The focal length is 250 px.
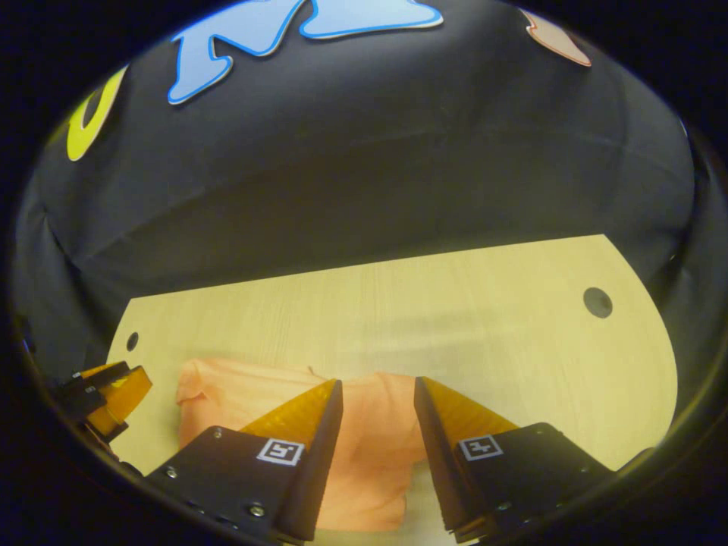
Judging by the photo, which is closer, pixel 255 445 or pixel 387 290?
pixel 255 445

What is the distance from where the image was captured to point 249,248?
34.8cm

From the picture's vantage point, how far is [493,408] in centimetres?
17.4

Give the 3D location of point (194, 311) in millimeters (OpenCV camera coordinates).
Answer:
(-319, 78, 368)

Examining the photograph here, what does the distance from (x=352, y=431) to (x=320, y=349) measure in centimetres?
11.7

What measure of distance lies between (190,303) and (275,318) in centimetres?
22.8

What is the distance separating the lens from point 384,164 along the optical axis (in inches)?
9.90

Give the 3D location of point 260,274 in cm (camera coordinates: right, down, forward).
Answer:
(-18.0, 0.1, 39.5)

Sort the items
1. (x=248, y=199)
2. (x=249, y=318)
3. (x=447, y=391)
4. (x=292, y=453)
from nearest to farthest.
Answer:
(x=292, y=453)
(x=447, y=391)
(x=248, y=199)
(x=249, y=318)

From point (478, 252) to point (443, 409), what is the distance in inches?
11.51

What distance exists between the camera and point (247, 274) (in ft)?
1.298

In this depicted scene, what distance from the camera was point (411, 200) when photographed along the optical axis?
0.287m

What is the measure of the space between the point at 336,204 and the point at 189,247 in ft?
0.911

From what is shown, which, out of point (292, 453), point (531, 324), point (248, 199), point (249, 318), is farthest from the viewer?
point (249, 318)

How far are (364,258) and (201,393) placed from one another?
330 mm

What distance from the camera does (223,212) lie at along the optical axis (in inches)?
11.58

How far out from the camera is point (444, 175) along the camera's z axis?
258mm

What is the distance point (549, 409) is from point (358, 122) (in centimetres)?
39.6

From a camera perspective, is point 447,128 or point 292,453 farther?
point 447,128

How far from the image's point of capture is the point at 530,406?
0.534ft

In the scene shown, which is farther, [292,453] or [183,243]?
[183,243]

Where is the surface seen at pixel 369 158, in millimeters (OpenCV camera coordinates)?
(5, -146, 247)

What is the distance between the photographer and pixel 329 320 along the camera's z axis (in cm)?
30.1
